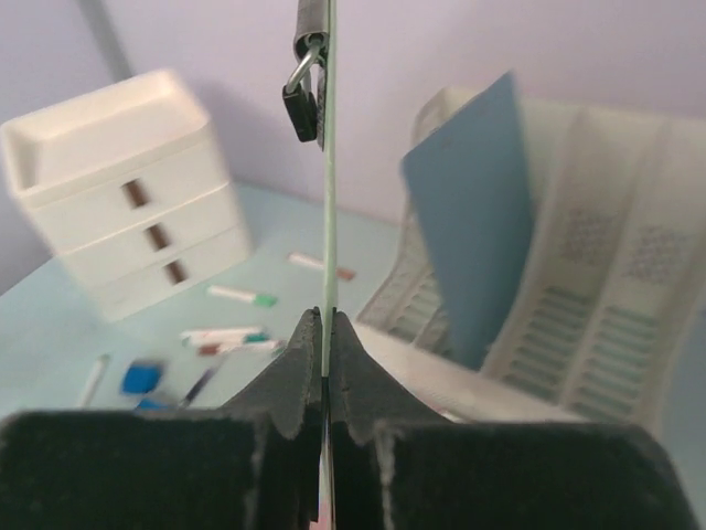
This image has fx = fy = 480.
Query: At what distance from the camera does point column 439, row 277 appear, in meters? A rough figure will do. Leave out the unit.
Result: 0.50
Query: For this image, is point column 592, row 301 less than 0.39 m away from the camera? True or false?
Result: False
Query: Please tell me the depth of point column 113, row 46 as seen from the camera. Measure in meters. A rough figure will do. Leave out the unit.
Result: 0.91
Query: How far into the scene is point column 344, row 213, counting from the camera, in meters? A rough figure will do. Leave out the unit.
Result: 0.88
